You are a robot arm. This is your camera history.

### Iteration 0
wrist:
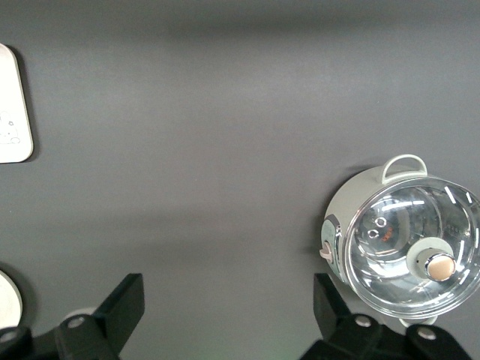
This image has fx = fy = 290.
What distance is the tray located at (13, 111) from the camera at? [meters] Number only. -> 0.553

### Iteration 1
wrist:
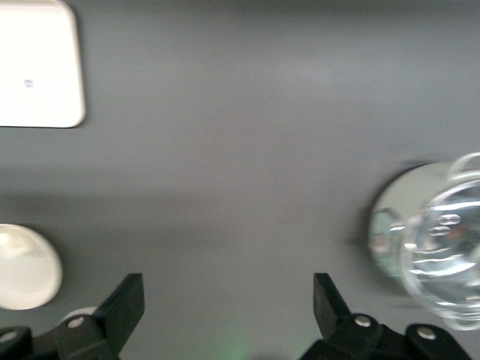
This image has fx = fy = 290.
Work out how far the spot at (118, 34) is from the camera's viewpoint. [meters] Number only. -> 0.518
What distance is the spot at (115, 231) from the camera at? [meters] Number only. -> 0.606
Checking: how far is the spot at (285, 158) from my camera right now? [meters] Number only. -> 0.562

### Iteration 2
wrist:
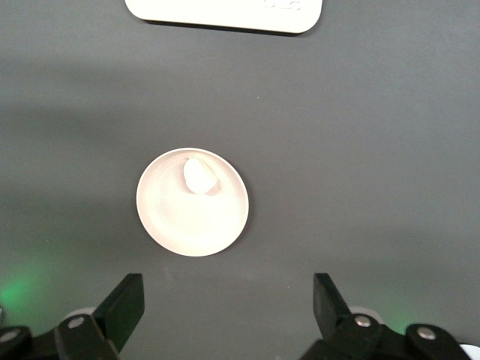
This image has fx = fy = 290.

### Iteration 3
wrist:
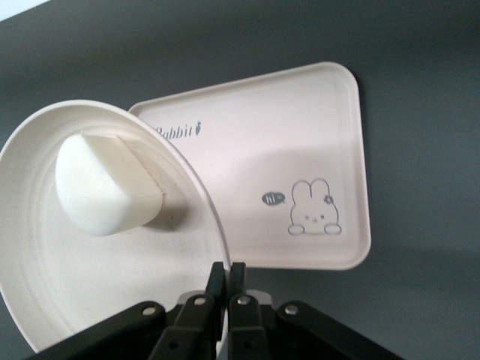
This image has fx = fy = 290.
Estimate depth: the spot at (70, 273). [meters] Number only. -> 0.219
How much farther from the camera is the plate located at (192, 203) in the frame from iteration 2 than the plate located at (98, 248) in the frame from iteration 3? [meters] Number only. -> 0.306
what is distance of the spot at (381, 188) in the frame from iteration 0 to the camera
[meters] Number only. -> 0.456

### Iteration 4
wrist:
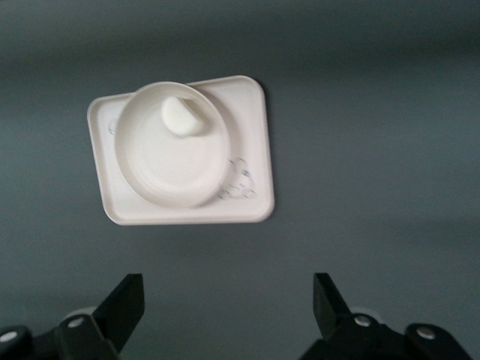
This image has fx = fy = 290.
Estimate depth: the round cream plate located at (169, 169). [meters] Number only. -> 0.478
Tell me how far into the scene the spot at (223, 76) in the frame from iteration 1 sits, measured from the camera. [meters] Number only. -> 0.530
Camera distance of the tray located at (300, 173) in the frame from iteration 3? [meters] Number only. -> 0.322
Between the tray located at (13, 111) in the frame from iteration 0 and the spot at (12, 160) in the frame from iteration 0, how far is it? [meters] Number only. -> 0.096
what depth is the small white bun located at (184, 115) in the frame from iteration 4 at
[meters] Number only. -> 0.440
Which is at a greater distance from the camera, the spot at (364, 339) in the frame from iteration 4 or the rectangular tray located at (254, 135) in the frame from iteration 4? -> rectangular tray located at (254, 135) in the frame from iteration 4
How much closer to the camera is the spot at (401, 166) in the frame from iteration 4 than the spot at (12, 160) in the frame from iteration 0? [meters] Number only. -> 0.169
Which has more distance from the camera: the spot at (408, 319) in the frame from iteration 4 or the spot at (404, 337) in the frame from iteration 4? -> spot at (408, 319) in the frame from iteration 4
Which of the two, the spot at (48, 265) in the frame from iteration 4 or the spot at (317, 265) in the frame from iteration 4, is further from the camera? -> spot at (48, 265) in the frame from iteration 4
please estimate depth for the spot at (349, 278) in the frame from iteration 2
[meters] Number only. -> 0.551
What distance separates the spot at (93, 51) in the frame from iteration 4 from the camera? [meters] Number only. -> 0.476
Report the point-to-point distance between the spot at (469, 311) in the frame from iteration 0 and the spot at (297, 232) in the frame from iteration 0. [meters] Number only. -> 0.432
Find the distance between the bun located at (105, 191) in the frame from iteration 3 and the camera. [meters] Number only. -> 0.165
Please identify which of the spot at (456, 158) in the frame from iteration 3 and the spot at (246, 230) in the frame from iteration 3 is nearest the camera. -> spot at (456, 158) in the frame from iteration 3
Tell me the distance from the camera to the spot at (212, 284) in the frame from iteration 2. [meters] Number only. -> 0.567
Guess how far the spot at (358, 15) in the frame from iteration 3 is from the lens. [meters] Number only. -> 0.292
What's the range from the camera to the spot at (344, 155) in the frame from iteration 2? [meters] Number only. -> 0.499
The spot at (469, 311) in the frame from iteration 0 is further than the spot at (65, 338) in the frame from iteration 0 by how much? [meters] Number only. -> 0.539
